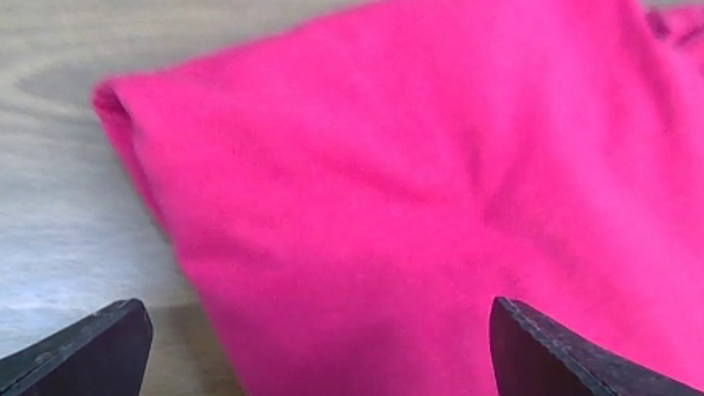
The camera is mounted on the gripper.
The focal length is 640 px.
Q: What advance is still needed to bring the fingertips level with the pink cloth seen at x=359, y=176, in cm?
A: Still 4.8 cm.
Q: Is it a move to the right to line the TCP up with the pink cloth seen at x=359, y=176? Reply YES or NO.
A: YES
